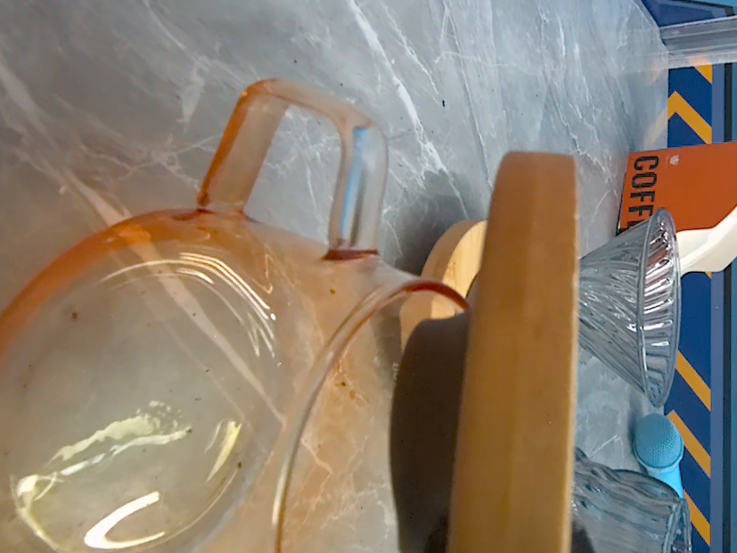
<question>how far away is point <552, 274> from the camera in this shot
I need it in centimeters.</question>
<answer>About 7.1cm from the camera.</answer>
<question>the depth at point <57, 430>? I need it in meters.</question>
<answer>It's about 0.169m away.</answer>
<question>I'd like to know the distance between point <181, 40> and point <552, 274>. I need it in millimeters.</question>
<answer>Best guess: 149mm.</answer>
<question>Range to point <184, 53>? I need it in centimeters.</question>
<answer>Roughly 18.4cm from the viewpoint.</answer>
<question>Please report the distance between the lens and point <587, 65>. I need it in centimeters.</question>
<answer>44.9cm or so.</answer>
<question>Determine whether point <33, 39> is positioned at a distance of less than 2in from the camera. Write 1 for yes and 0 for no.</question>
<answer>0</answer>
